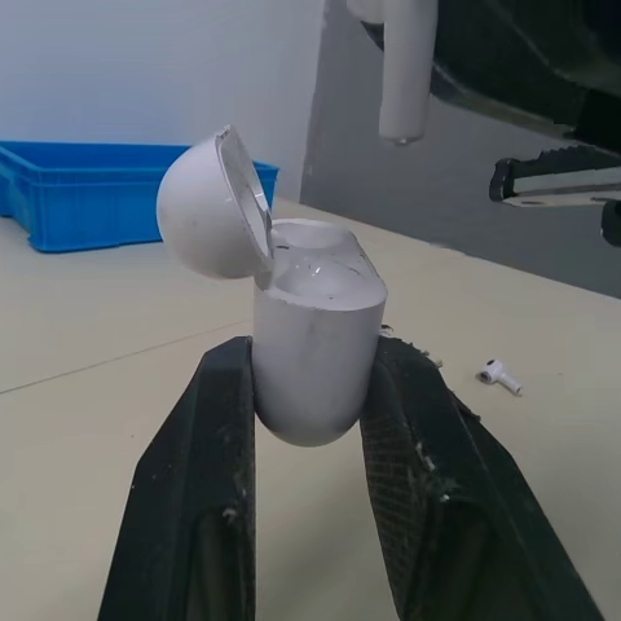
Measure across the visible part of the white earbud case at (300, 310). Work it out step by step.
Real size ≈ 5.0 cm
Opposite edges: (206, 138), (358, 416)
Apparent size = √((358 - 206)² + (416 - 138)²) = 317 px
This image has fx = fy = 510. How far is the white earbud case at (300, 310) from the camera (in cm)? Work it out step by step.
Depth = focal length × real size / apparent size = 510 × 5.0 / 317 = 8.0 cm
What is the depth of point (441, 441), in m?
0.06
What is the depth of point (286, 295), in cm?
7.5
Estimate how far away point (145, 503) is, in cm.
6.1
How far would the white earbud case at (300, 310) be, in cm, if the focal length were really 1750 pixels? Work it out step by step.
Depth = focal length × real size / apparent size = 1750 × 5.0 / 317 = 27.6 cm
